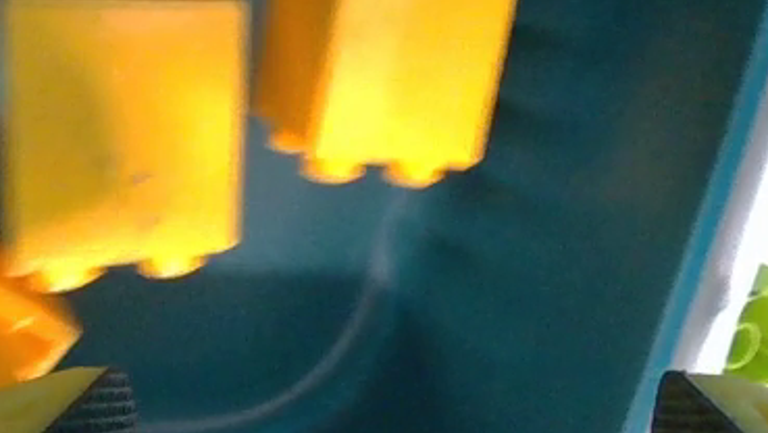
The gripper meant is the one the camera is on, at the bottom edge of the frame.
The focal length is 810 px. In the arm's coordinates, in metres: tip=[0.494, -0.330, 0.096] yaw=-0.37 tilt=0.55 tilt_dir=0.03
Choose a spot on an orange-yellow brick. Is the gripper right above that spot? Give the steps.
Orange-yellow brick: pixel (386, 48)
Where the gripper would land: (209, 210)
Gap right in the picture ≈ 0.020 m
Gap up in the picture ≈ 0.034 m
Picture right, in the arm's axes = (cos(yaw), sin(yaw)) = (cos(-0.37), sin(-0.37)) = (0.932, -0.362)
Picture up, in the arm's axes = (-sin(yaw), cos(yaw)) = (0.362, 0.932)
Move = gap right · picture right + gap up · picture up = 0.020 · (0.932, -0.362) + 0.034 · (0.362, 0.932) = (0.031, 0.024) m
Goal = tip + move = (0.494, -0.330) + (0.031, 0.024) = (0.525, -0.306) m
Distance to move = √(0.031² + 0.024²) = 0.039 m
Lined up (within 0.02 m)? 0.039 ≥ 0.02, so no
